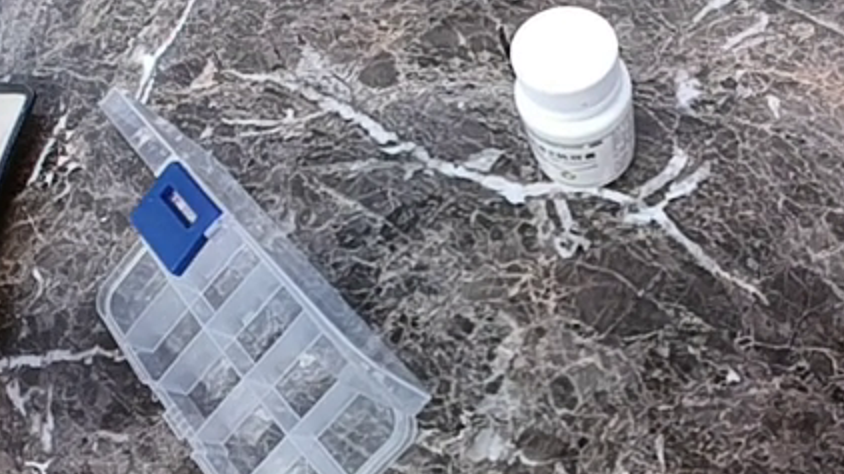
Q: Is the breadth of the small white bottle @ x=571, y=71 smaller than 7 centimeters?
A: yep
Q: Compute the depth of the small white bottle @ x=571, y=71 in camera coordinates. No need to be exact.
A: approx. 0.17 meters
